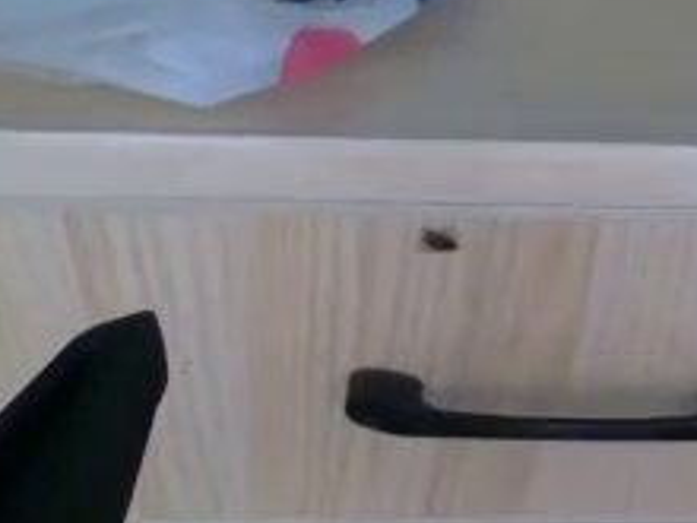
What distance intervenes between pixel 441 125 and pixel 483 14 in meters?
0.067

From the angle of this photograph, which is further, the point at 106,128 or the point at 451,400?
the point at 451,400

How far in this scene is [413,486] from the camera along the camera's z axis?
0.320 m

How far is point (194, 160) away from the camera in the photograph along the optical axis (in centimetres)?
25.3

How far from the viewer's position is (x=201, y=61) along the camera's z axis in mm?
251

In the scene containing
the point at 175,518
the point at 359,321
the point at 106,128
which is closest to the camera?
the point at 106,128

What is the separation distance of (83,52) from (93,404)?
14.4 centimetres

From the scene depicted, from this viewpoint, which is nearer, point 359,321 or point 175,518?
point 359,321

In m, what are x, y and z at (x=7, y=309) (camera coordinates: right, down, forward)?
(-0.087, 0.013, 0.288)

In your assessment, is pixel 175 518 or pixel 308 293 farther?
pixel 175 518

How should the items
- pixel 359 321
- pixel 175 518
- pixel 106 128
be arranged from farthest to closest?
pixel 175 518 > pixel 359 321 > pixel 106 128

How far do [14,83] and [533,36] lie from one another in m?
0.135

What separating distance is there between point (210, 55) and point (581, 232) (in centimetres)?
9.7

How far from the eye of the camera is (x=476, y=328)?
0.921 ft

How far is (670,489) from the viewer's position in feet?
1.036

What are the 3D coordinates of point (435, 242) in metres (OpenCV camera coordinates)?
(0.023, -0.005, 0.264)

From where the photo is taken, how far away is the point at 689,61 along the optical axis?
28.4 cm

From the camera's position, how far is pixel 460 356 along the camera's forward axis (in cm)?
28.8

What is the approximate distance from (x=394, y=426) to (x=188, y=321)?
6.1cm

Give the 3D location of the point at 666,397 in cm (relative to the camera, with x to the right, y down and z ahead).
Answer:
(9.3, 3.9, 29.3)

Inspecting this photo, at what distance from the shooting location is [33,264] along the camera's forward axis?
0.277m

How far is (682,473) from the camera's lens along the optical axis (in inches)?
12.25

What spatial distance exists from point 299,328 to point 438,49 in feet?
0.274
